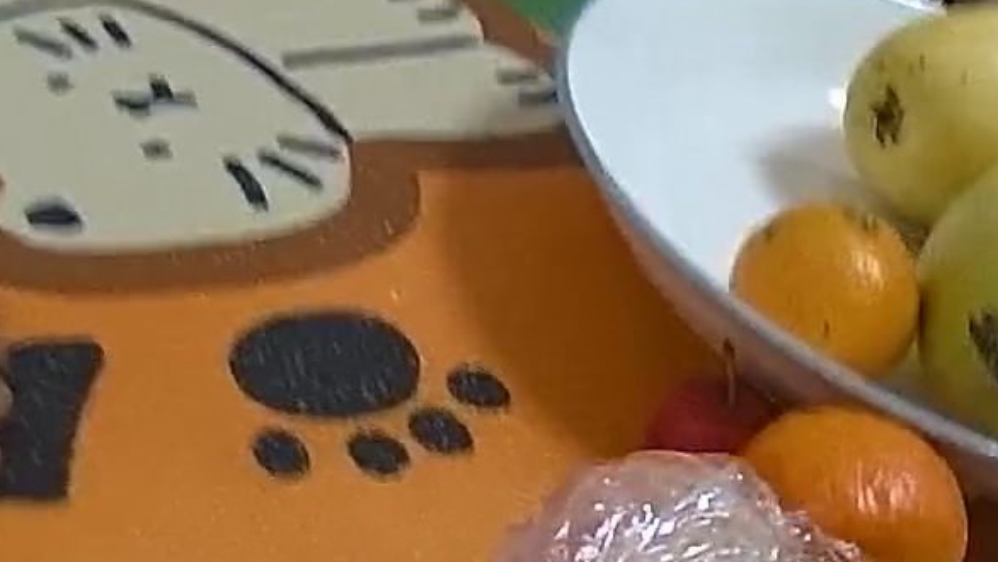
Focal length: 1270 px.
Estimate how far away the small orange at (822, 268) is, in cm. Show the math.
Actual size ~ 3.7 cm
Edge pixels: (760, 226), (915, 331)
Size in pixels = sqrt((915 - 760)**2 + (331 - 226)**2) = 187 px
Depth = focal length * actual size / size in pixels = 1270 * 3.7 / 187 = 25.1 cm
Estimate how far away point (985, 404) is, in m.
0.23
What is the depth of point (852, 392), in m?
0.21
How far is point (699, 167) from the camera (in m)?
0.30
